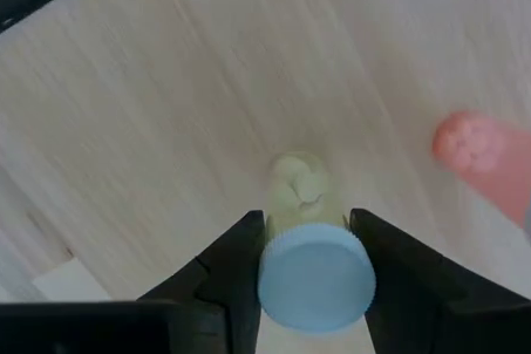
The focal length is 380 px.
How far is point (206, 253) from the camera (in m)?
0.077
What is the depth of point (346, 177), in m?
0.143
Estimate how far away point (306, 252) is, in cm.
8.0
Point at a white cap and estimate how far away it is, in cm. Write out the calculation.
Location: (318, 280)
Edges: (259, 278), (374, 278)
Size in pixels = 374 - 259 = 115 px
Physical size ≈ 2.5 cm
Distance = focal length · physical size / size in pixels = 380 · 2.5 / 115 = 8.3 cm
